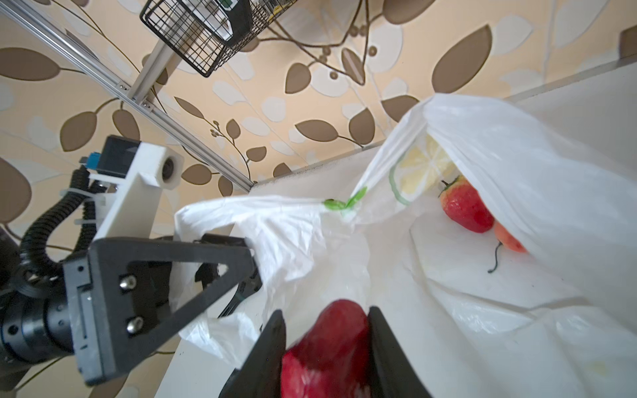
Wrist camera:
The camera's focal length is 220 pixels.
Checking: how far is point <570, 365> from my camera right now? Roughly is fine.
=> Approximately 8 inches
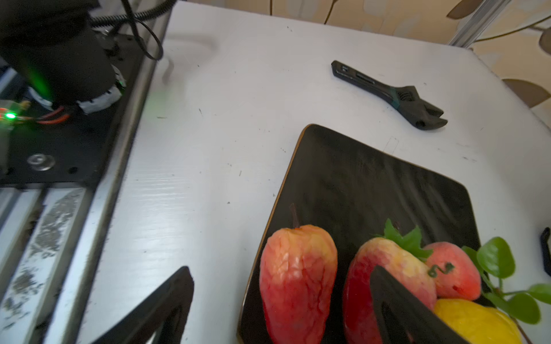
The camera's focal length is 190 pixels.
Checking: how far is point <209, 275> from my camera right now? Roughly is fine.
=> Approximately 6 inches
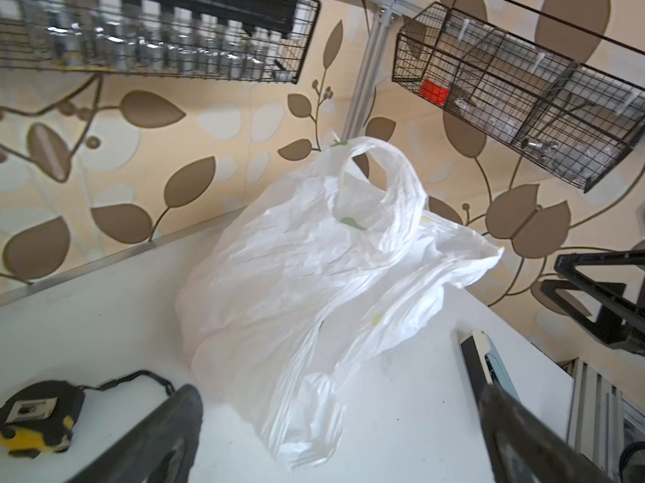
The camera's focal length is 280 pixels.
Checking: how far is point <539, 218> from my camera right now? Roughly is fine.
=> Approximately 21 inches
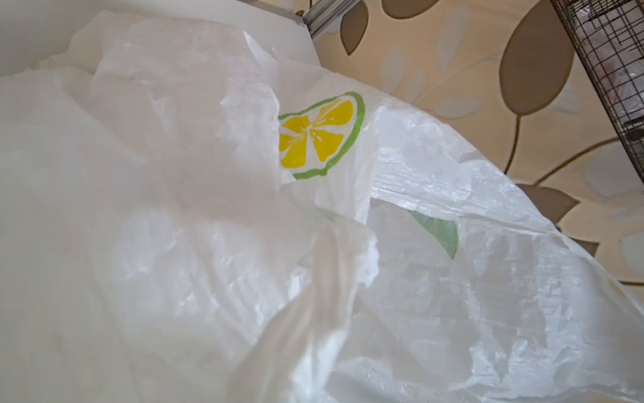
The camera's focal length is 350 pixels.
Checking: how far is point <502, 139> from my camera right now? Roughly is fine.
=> Approximately 22 inches
